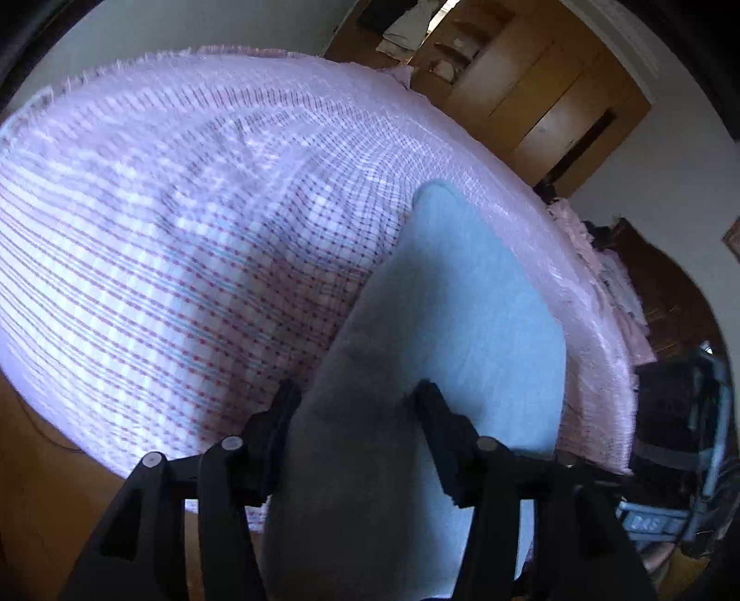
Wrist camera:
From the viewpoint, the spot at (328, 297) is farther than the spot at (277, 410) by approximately 5 cm.
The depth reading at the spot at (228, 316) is 12 cm.
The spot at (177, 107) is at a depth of 14 cm.
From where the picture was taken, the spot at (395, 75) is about 107 cm away.
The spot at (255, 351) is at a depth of 13 cm.
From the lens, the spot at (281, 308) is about 13 cm away.
